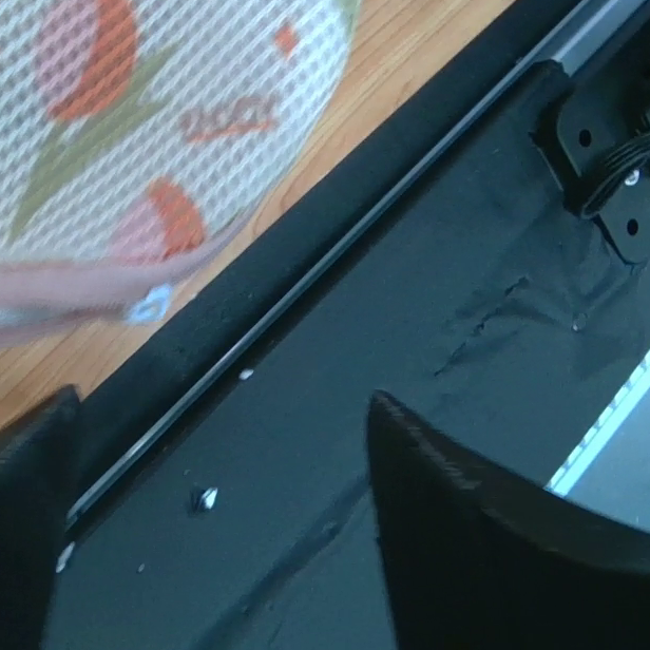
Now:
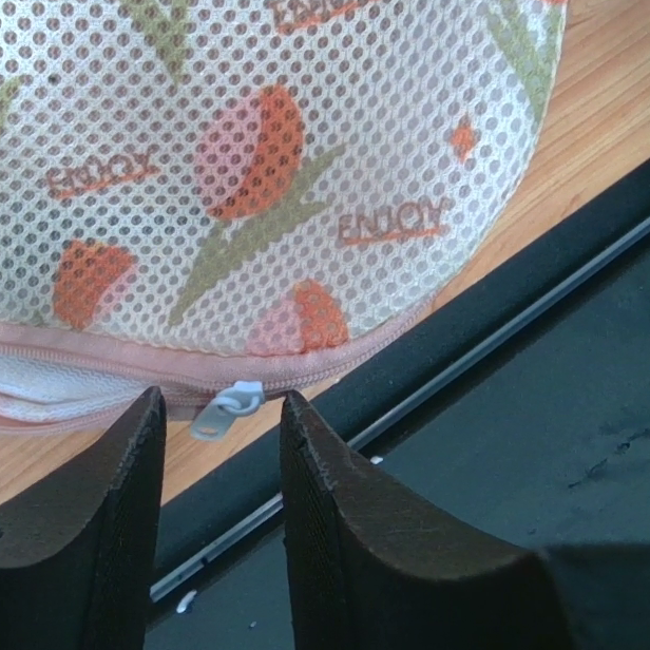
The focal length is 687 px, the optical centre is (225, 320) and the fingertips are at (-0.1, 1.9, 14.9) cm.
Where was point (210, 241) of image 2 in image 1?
[49, 144]
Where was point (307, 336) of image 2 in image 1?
[170, 236]
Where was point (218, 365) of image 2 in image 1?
[80, 278]
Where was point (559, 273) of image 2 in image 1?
[399, 168]
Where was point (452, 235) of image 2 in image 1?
[282, 129]
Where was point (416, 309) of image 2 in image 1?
[261, 203]
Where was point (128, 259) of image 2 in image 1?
out of view
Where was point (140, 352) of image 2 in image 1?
out of view
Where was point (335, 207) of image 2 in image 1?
[174, 105]
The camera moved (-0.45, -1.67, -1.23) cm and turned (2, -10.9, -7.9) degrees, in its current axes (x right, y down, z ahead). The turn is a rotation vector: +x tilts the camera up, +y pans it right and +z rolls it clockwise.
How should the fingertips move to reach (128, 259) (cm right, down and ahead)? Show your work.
Same point in image 1: out of view, so can't triangulate
Depth by eye ≈ 13.7 cm
Right of the camera = (x − centre x) × depth ÷ focal length = (128 − 225) × 13.7 ÷ 687 = -1.9 cm
Down from the camera = (y − centre y) × depth ÷ focal length = (259 − 320) × 13.7 ÷ 687 = -1.2 cm
Offset = (right, down, depth) − fingertips = (-1.9, -1.2, 13.7) − (-0.1, 1.9, 14.9) = (-1.8, -3.1, -1.2) cm
Between the fingers? no
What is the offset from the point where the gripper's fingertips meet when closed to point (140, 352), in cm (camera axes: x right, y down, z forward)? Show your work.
Same point in image 1: out of view, so can't triangulate
Depth by eye ≈ 14.2 cm
Right of the camera = (x − centre x) × depth ÷ focal length = (140 − 225) × 14.2 ÷ 687 = -1.8 cm
Down from the camera = (y − centre y) × depth ÷ focal length = (352 − 320) × 14.2 ÷ 687 = 0.7 cm
Offset = (right, down, depth) − fingertips = (-1.8, 0.7, 14.2) − (-0.1, 1.9, 14.9) = (-1.7, -1.2, -0.7) cm
Between the fingers? maybe
